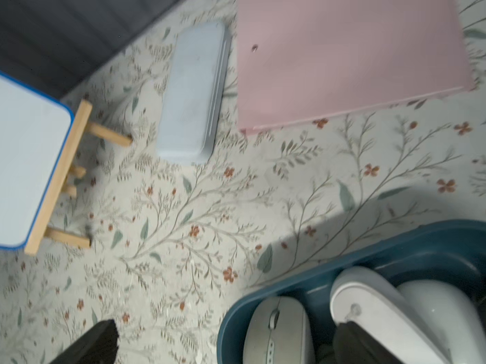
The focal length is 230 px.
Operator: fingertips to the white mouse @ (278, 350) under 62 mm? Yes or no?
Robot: no
